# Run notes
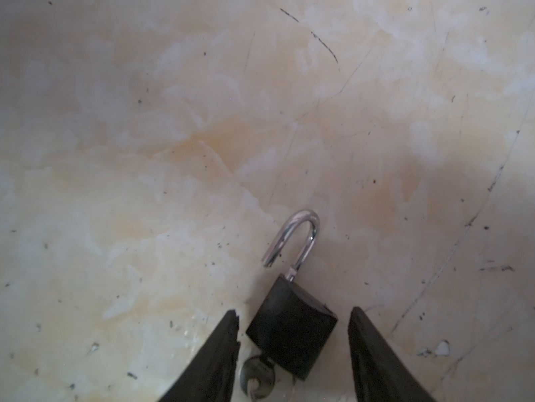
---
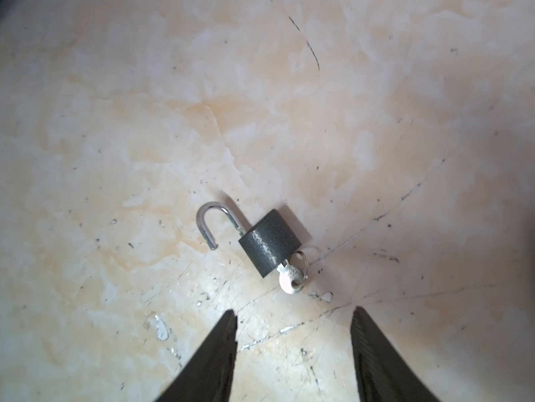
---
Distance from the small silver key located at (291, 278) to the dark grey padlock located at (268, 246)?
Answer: 2.7cm
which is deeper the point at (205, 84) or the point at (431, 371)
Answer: the point at (205, 84)
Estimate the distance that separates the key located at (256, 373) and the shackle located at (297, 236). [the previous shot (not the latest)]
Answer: 6.1cm
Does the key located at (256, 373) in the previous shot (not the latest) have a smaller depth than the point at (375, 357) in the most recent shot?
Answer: no
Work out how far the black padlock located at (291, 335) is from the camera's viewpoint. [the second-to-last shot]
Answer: 9.7cm
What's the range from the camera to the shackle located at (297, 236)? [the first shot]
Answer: 11.4cm
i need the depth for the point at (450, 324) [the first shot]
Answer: 9.8cm
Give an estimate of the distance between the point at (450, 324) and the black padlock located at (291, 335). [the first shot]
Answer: 7.5cm
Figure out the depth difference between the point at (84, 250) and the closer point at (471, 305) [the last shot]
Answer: 7.3cm
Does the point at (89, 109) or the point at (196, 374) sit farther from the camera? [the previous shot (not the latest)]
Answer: the point at (89, 109)
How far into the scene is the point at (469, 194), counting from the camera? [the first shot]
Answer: 10.3cm
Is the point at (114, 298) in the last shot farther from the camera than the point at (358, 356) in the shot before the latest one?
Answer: yes
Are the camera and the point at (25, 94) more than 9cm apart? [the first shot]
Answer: yes
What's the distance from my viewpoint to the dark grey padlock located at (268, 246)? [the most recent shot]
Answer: 14.2cm
